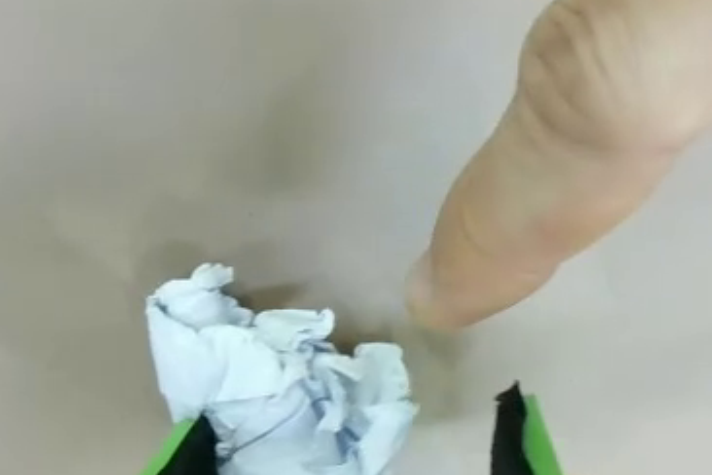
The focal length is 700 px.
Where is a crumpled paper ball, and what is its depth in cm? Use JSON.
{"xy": [275, 394], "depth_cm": 14.1}
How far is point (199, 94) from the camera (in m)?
0.138
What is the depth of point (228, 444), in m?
0.145
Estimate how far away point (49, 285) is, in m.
0.144
